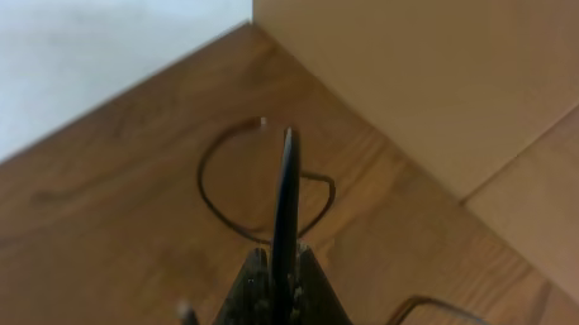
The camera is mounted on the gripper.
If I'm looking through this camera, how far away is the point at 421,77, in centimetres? 45.1
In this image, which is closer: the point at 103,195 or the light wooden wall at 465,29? light wooden wall at 465,29
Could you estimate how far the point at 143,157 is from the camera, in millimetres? 511
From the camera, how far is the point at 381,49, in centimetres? 46.8
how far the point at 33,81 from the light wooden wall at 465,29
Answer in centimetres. 45.5
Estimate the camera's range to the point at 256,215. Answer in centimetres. 49.2
